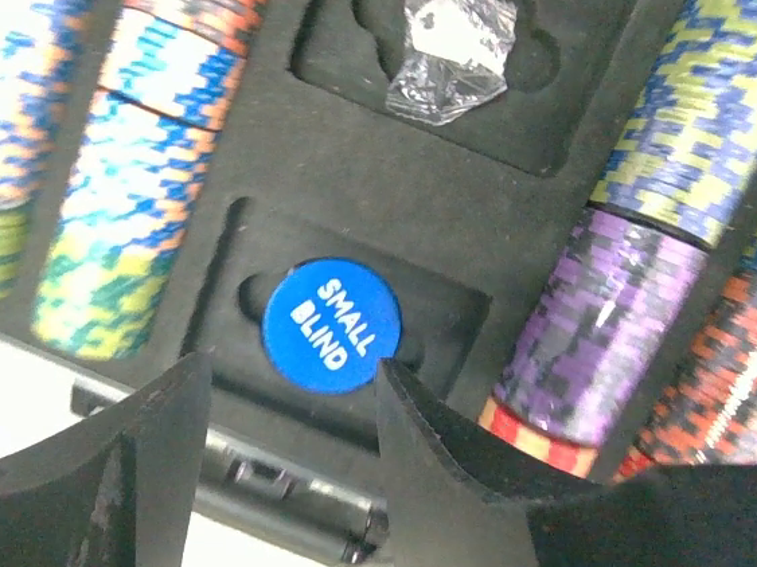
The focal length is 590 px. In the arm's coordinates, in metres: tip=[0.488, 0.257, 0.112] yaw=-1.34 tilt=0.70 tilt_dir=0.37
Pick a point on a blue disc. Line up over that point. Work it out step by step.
Blue disc: at (331, 323)
Going straight down, the gripper lands at: (315, 316)
Error right in the picture ≈ 0.006 m
Error up in the picture ≈ -0.002 m
Picture right, in the arm's axes = (cos(yaw), sin(yaw)) = (cos(-1.34), sin(-1.34)) = (0.229, -0.973)
Picture up, in the arm's axes = (-sin(yaw), cos(yaw)) = (0.973, 0.229)
Move = error right × picture right + error up × picture up = 0.006 × (0.229, -0.973) + (-0.002) × (0.973, 0.229) = (-0.001, -0.006) m
New position = tip + move = (0.488, 0.257) + (-0.001, -0.006) = (0.487, 0.251) m
Distance to move = √((-0.001)² + (-0.006)²) = 0.006 m
Lined up before moving (within 0.02 m)? 0.006 < 0.02, so yes
